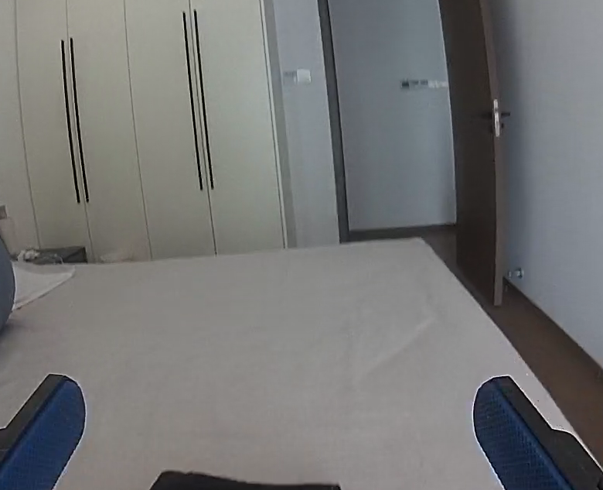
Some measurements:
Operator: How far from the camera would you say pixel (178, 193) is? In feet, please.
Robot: Estimated at 10 ft.
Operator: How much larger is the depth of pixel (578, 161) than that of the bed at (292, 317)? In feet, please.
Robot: Something like 2 ft.
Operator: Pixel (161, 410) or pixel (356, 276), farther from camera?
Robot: Pixel (356, 276) sits farther back.
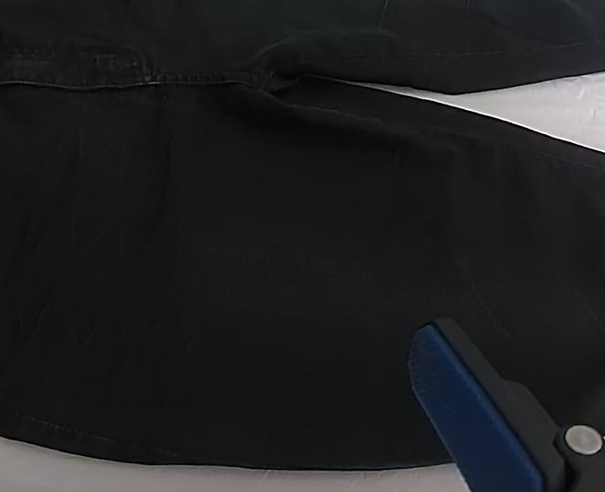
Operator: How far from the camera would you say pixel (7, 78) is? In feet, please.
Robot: Estimated at 1 ft.
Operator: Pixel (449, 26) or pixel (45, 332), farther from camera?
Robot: Pixel (449, 26) sits farther back.
